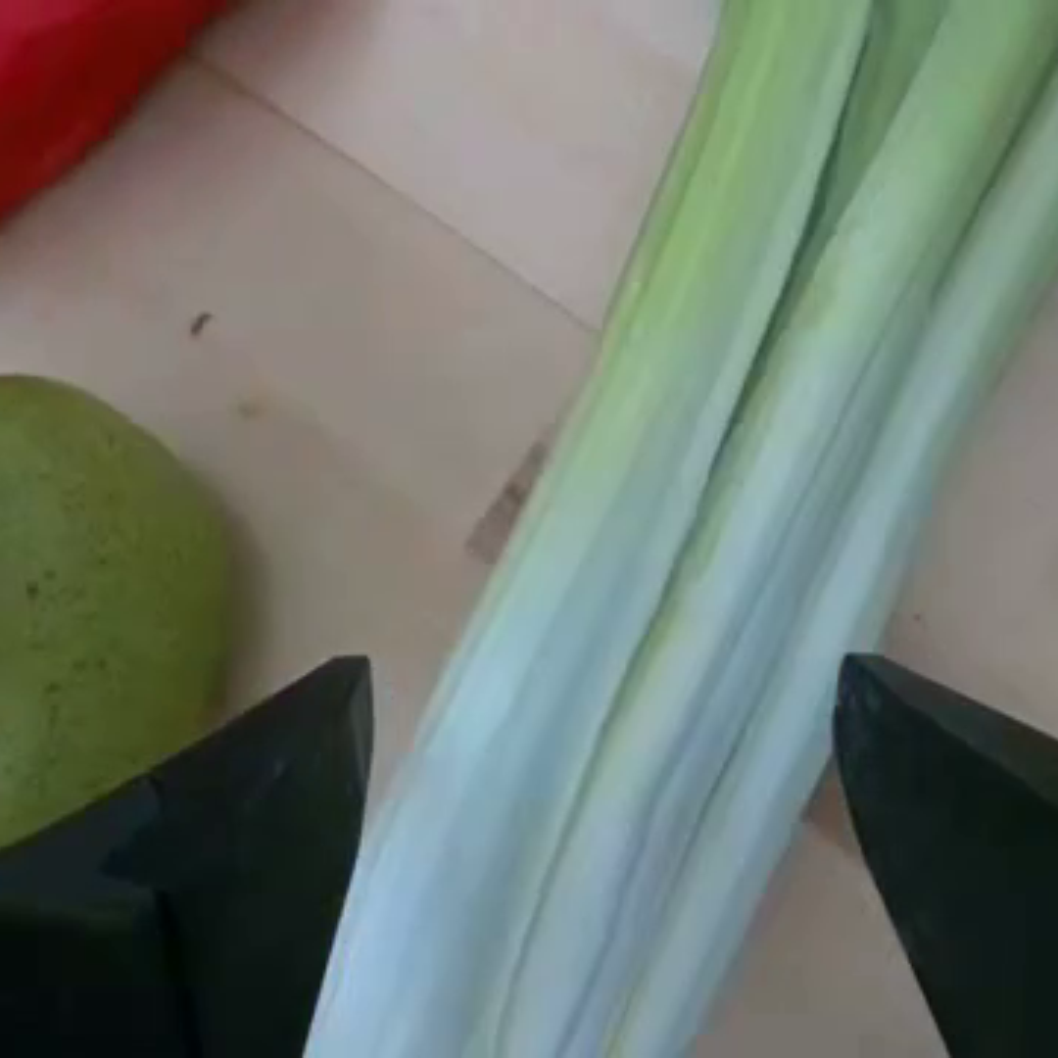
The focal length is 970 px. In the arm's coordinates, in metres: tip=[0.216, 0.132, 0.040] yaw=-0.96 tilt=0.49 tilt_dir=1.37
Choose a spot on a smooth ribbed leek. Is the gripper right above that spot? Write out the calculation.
Smooth ribbed leek: pixel (747, 530)
Where the gripper would land: (639, 669)
Offset right in the picture ≈ 0.013 m
Offset up in the picture ≈ 0.018 m
Picture right, in the arm's axes = (cos(yaw), sin(yaw)) = (cos(-0.96), sin(-0.96)) = (0.574, -0.819)
Picture up, in the arm's axes = (-sin(yaw), cos(yaw)) = (0.819, 0.574)
Move = offset right × picture right + offset up × picture up = 0.013 × (0.574, -0.819) + 0.018 × (0.819, 0.574) = (0.022, 0.000) m
New position = tip + move = (0.216, 0.132) + (0.022, 0.000) = (0.238, 0.132) m
Distance to move = √(0.022² + 0.000²) = 0.022 m
Lined up (within 0.02 m)? 0.022 ≥ 0.02, so no
